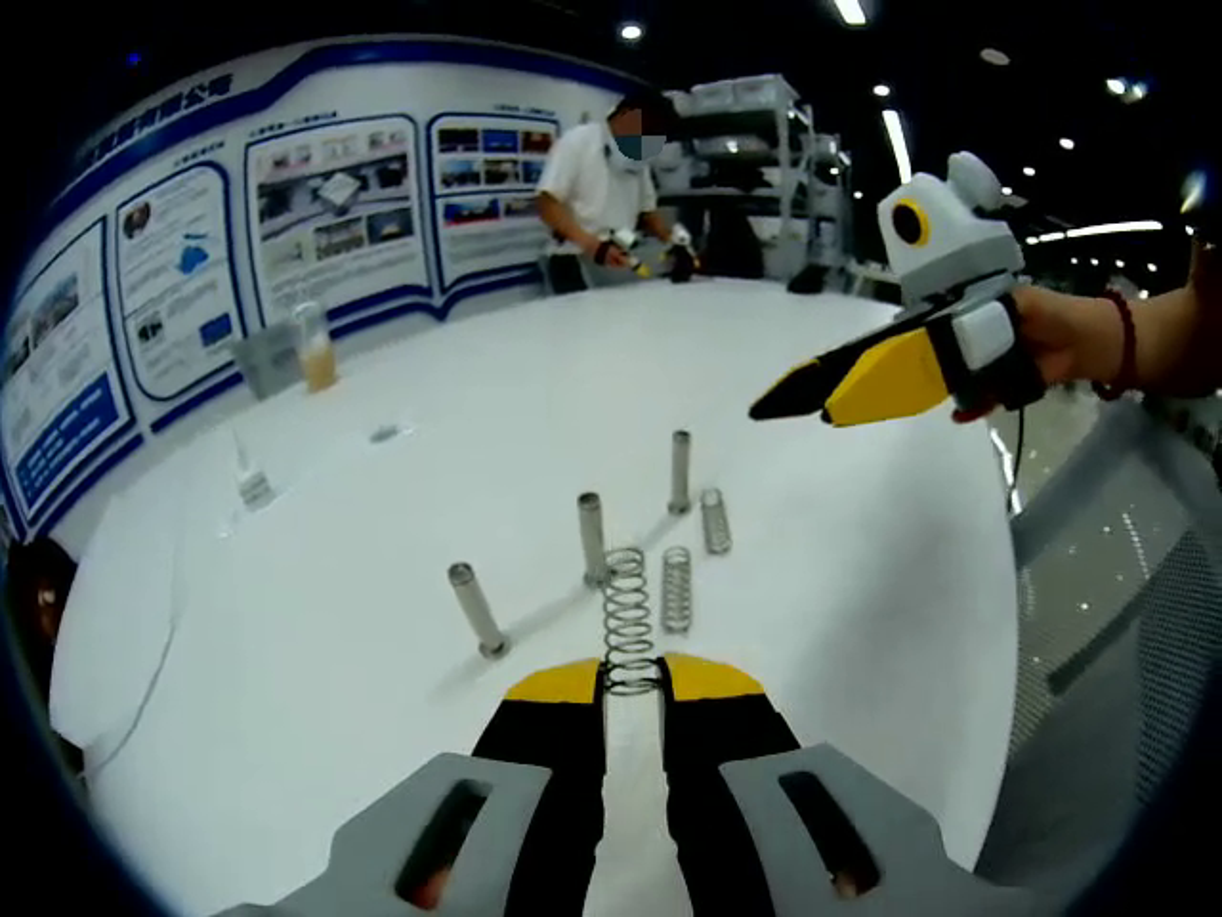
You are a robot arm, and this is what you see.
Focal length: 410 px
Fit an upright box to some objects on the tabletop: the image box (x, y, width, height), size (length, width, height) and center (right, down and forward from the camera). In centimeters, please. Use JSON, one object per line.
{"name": "metal rod", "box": [449, 562, 61, 97], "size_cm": [1.5, 1.0, 5.7], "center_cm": [-6.1, 7.4, 17.2]}
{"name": "metal rod", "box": [579, 493, 28, 95], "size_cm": [1.3, 1.3, 5.6], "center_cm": [-1.0, 4.6, 21.3]}

